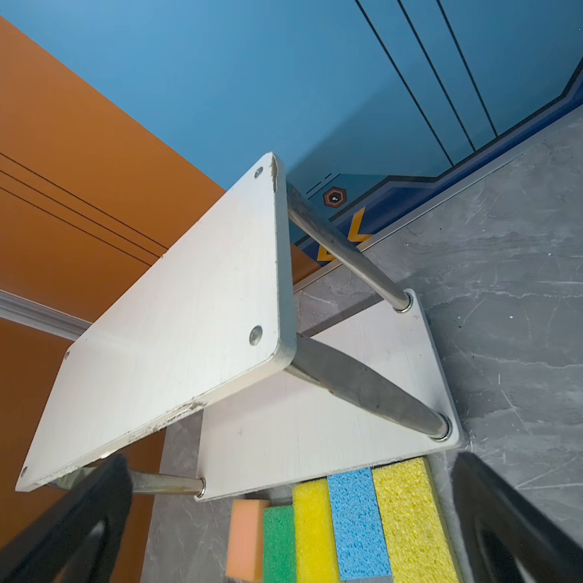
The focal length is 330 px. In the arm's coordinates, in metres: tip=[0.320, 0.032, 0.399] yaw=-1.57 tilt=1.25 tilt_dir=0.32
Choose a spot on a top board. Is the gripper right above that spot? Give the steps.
Top board: pixel (196, 334)
Spot straight below the gripper: (557, 523)
Gap right in the picture ≈ -0.134 m
Gap up in the picture ≈ 0.108 m
Picture right, in the arm's axes = (cos(yaw), sin(yaw)) = (cos(-1.57), sin(-1.57)) = (0.001, -1.000)
Picture up, in the arm's axes = (-sin(yaw), cos(yaw)) = (1.000, 0.001)
Move = gap right * picture right + gap up * picture up = -0.134 * (0.001, -1.000) + 0.108 * (1.000, 0.001) = (0.108, 0.134) m
Target = tip + move = (0.320, 0.032) + (0.108, 0.134) = (0.428, 0.166) m
Length of the move = sqrt(0.108^2 + 0.134^2) = 0.172 m
Lined up (within 0.02 m)? 0.172 >= 0.02, so no
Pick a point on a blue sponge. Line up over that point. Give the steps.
Blue sponge: pixel (354, 506)
Spot straight below the gripper: (557, 523)
Gap right in the picture ≈ -0.224 m
Gap up in the picture ≈ 0.027 m
Picture right, in the arm's axes = (cos(yaw), sin(yaw)) = (cos(-1.57), sin(-1.57)) = (0.001, -1.000)
Picture up, in the arm's axes = (-sin(yaw), cos(yaw)) = (1.000, 0.001)
Move = gap right * picture right + gap up * picture up = -0.224 * (0.001, -1.000) + 0.027 * (1.000, 0.001) = (0.027, 0.224) m
Target = tip + move = (0.320, 0.032) + (0.027, 0.224) = (0.347, 0.256) m
Length of the move = sqrt(0.027^2 + 0.224^2) = 0.226 m
Lined up before moving (within 0.02 m)? 0.226 >= 0.02, so no
